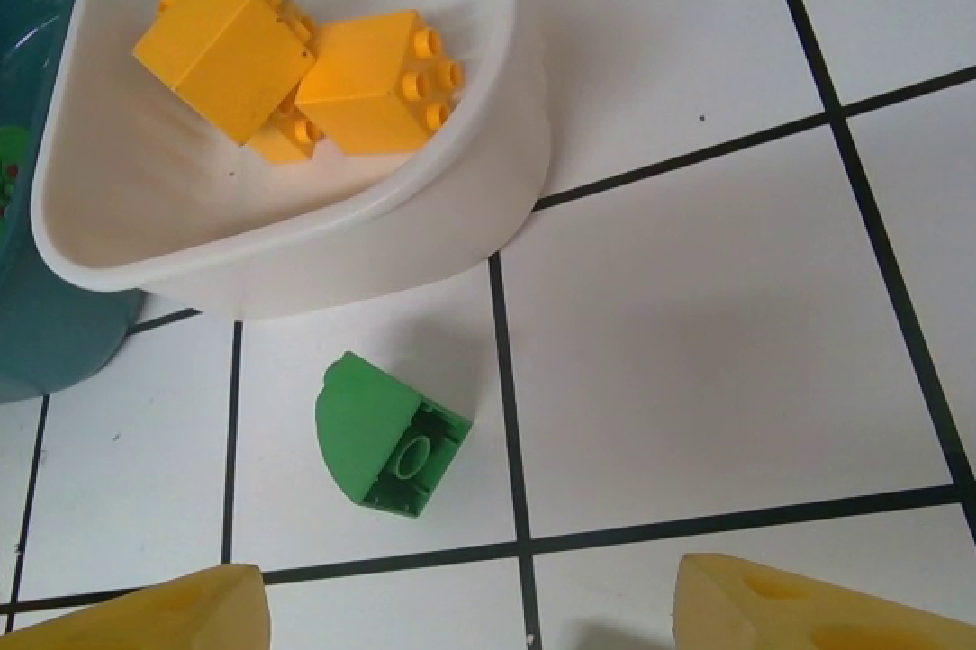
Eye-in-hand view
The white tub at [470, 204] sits 11.5 centimeters from the gripper's fingertips.
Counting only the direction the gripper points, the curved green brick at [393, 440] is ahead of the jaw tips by 7.9 centimeters.
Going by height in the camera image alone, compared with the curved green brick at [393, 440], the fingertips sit lower.
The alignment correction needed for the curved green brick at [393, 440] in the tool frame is 1.7 centimeters to the left and 2.9 centimeters down.
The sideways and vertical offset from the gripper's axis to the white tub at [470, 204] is 0.3 centimeters to the right and 2.1 centimeters up.
